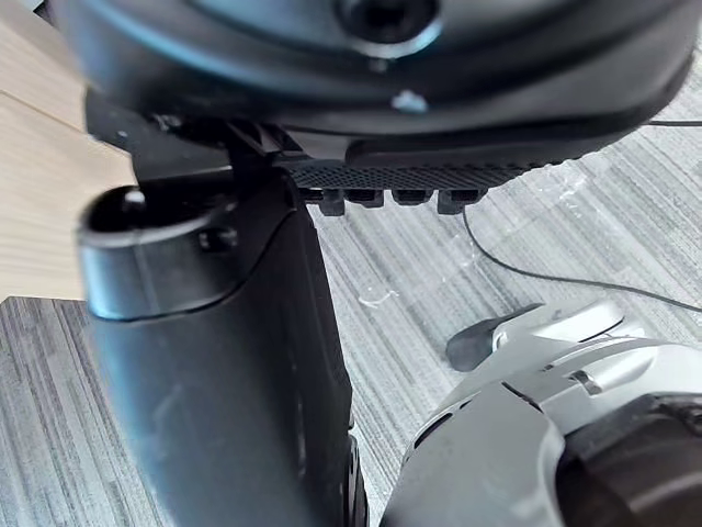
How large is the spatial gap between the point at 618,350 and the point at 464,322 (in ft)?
1.714

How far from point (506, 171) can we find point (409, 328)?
0.547m

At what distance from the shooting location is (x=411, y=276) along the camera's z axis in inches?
24.14

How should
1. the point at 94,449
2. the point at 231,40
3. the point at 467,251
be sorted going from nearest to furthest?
1. the point at 231,40
2. the point at 467,251
3. the point at 94,449

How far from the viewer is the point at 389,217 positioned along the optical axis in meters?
0.641

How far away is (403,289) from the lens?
2.012 ft

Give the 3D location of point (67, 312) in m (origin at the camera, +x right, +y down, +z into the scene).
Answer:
(-0.700, 0.105, 0.795)

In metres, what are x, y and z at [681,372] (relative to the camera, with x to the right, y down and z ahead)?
(0.069, 0.022, 0.070)

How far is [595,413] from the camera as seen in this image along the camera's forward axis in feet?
0.210

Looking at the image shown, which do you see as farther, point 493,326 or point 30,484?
point 30,484

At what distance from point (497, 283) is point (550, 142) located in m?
0.565

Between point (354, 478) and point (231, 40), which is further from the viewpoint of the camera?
point (354, 478)

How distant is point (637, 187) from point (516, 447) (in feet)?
2.194

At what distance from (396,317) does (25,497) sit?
3.164 feet

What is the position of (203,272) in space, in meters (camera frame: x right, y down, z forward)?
(-0.019, 0.001, 0.041)

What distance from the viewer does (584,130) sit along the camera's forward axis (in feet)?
0.168

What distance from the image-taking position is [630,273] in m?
0.530

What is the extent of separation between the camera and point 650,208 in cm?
53.6

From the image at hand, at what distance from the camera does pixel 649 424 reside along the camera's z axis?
5.7cm

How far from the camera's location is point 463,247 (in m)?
0.599

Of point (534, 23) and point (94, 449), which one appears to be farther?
point (94, 449)

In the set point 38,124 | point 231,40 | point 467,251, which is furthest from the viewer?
point 467,251

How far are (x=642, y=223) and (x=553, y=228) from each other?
5.16 inches
